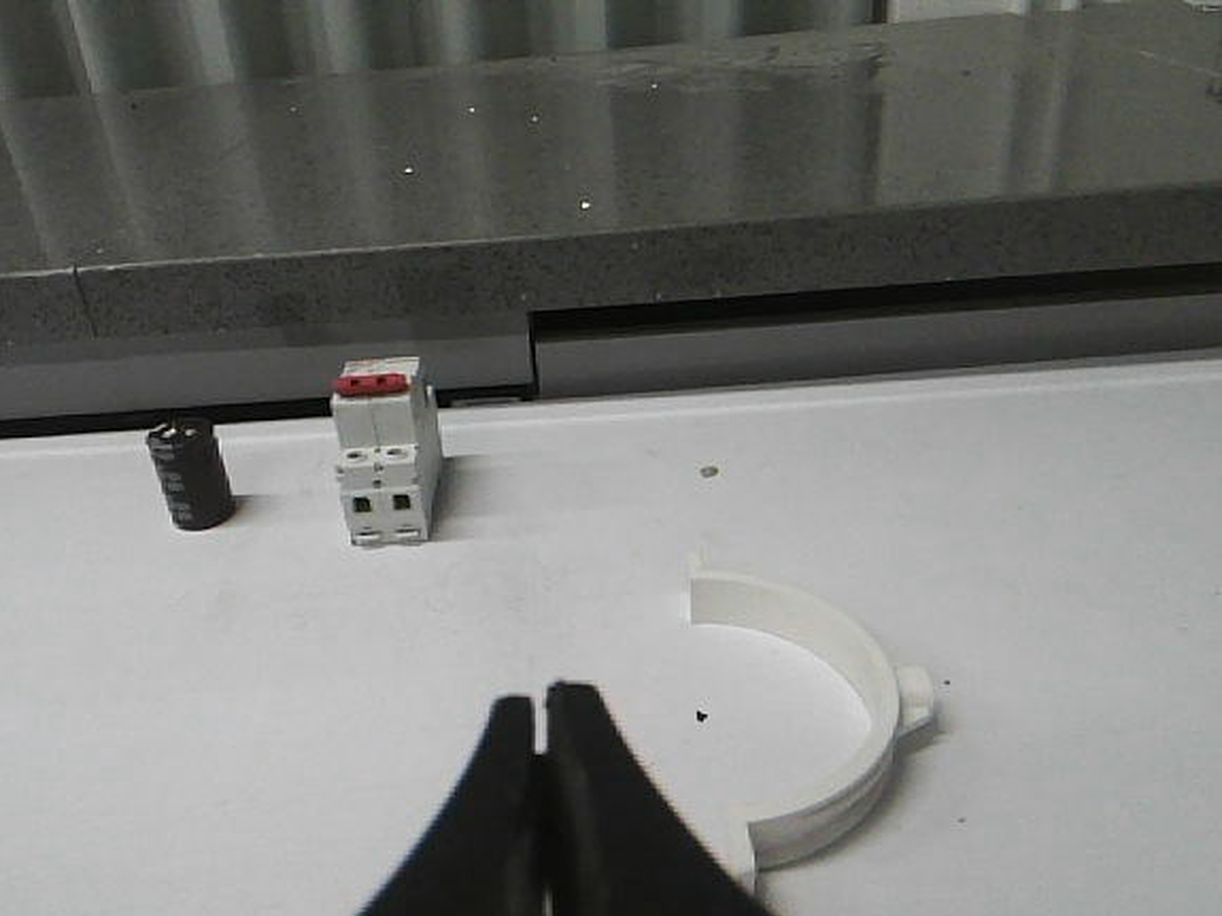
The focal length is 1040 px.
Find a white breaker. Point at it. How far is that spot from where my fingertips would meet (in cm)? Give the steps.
Where the fingertips would meet: at (561, 772), depth ≈ 11.7 cm
White breaker: at (383, 404), depth ≈ 45.1 cm
Forward = object depth - fingertip depth = 45.1 - 11.7 = 33.4 cm
Right of the fingertips ≈ -6.8 cm
Down from the fingertips ≈ -6.7 cm
Total distance = √(forward² + right² + down²) = √(33.4² + (-6.8)² + (-6.7)²) = 34.7 cm
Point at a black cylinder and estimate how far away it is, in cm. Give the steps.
Pixel: (185, 451)
Edge pixels: (174, 419), (208, 528)
Size in the image = √((208 - 174)² + (528 - 419)²) = 114 px
Physical size ≈ 5.4 cm
Depth = focal length · physical size / size in the image = 1040 · 5.4 / 114 = 49.3 cm
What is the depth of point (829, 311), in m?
0.57
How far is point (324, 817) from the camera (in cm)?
33.5
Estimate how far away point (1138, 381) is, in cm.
54.1
